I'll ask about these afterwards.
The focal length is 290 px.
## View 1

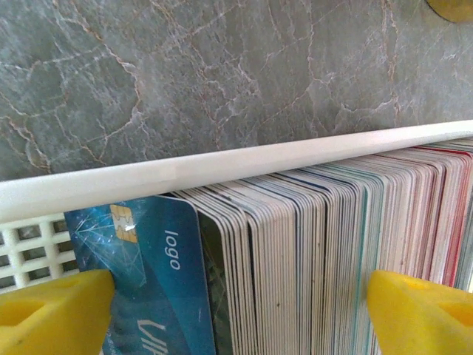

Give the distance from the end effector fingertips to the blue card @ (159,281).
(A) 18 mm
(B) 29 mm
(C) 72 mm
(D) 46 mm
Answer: B
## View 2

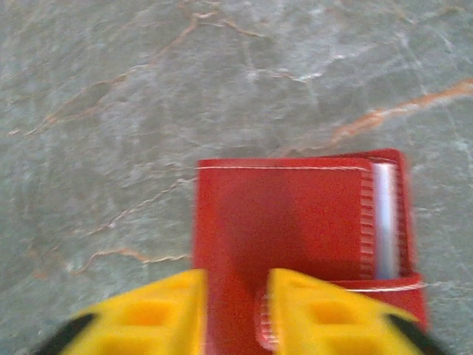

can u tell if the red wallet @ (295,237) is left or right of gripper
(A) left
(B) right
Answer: B
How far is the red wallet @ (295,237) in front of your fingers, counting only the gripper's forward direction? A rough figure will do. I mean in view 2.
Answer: 6 mm
